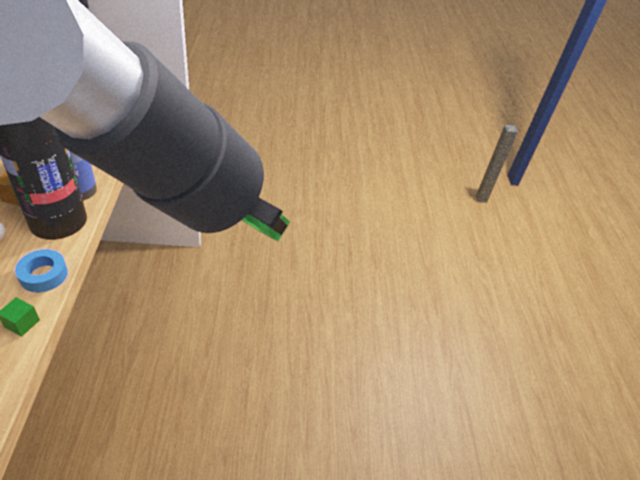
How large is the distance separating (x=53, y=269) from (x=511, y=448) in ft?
3.683

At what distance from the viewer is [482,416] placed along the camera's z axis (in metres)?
1.345

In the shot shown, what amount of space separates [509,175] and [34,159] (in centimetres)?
179.2

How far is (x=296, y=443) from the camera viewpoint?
1247 millimetres

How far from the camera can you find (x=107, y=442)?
1.203 meters

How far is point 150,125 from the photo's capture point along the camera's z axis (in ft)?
0.913

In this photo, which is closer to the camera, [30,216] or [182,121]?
[182,121]

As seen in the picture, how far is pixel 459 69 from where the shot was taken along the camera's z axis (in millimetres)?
2680

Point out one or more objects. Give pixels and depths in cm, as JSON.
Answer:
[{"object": "cube", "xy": [19, 316], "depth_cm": 59.8}]

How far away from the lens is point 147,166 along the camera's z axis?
29.6 centimetres

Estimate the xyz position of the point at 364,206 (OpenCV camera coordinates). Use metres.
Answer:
(0.156, -0.118, 1.866)

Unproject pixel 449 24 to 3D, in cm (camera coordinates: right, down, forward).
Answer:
(74.8, -124.5, 306.6)

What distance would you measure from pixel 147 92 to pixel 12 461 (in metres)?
1.192

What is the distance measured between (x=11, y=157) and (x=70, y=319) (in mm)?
909

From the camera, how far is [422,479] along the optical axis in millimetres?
1218

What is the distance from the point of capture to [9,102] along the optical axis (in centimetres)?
21.9

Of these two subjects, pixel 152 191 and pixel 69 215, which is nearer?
pixel 152 191

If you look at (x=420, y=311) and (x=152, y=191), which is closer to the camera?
(x=152, y=191)
